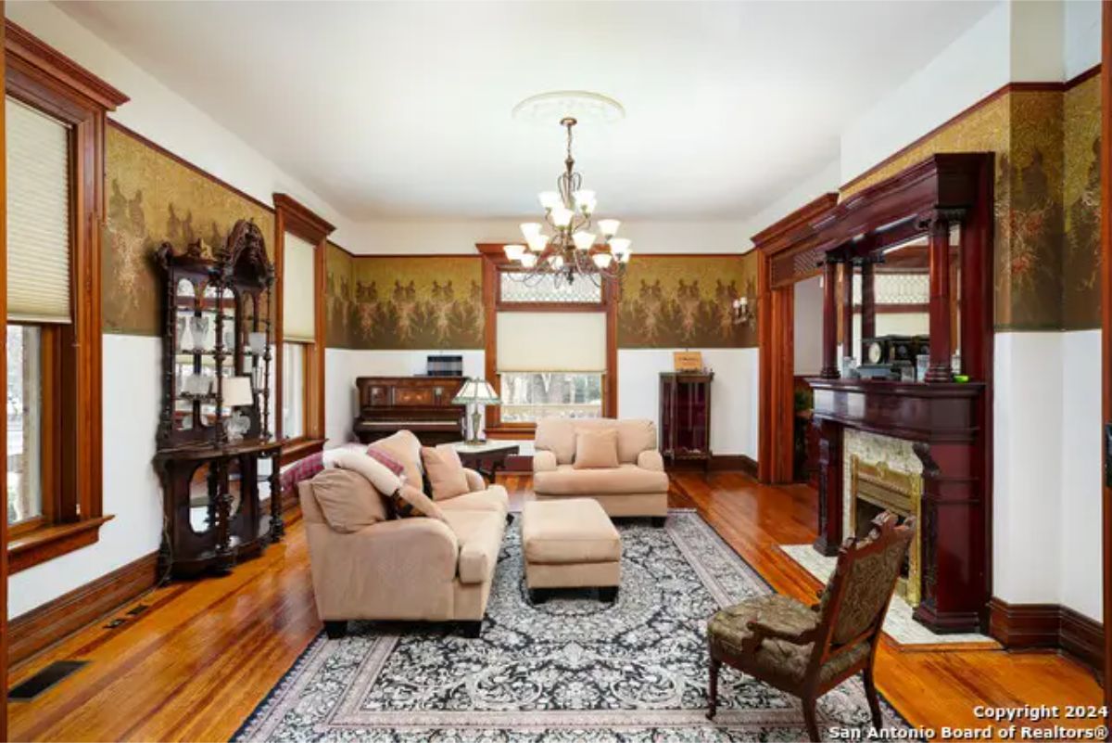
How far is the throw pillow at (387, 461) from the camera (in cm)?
378.7
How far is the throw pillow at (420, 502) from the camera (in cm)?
327.9
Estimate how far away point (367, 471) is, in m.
3.27
